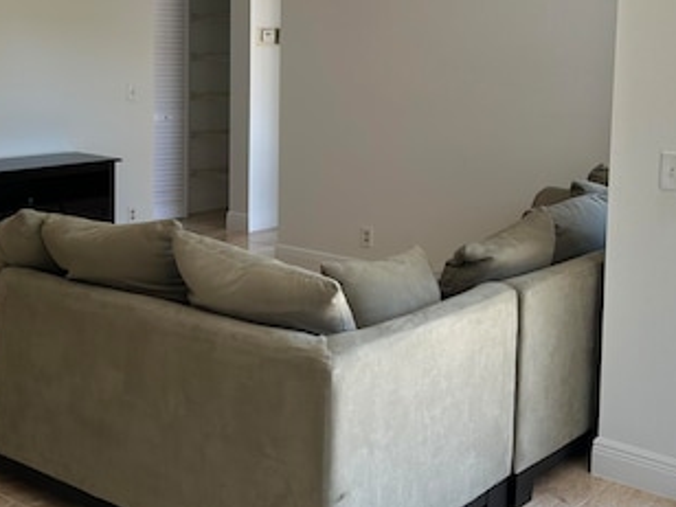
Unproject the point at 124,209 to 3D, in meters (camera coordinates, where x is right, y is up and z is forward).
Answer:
(-1.43, 0.30, 7.12)

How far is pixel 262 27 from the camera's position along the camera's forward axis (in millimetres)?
7991

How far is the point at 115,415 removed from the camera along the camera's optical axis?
3.21 metres

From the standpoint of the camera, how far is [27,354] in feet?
11.4

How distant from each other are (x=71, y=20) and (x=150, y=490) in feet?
13.6

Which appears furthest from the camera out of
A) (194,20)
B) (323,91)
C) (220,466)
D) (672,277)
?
(194,20)

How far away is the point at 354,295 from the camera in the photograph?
10.00 feet

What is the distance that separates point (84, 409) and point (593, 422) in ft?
6.01

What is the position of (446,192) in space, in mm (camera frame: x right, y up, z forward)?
(633, 361, 6214)

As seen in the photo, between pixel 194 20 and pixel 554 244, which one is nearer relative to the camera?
pixel 554 244

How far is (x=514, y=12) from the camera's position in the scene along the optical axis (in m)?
5.76

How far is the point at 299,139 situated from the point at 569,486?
11.8 ft

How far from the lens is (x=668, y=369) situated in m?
3.57

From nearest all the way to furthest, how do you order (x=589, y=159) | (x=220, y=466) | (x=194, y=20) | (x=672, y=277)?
(x=220, y=466), (x=672, y=277), (x=589, y=159), (x=194, y=20)

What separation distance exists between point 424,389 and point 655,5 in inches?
57.2

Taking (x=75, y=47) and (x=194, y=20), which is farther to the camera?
(x=194, y=20)

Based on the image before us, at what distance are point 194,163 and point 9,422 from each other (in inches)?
214

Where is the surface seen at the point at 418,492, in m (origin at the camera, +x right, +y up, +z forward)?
(0.22, -0.66, 3.06)

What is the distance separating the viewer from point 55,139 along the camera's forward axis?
21.6 ft

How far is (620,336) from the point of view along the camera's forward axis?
367cm

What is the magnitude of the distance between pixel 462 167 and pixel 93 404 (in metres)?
3.34

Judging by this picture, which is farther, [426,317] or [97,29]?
[97,29]

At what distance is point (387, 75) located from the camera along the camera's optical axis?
20.8ft
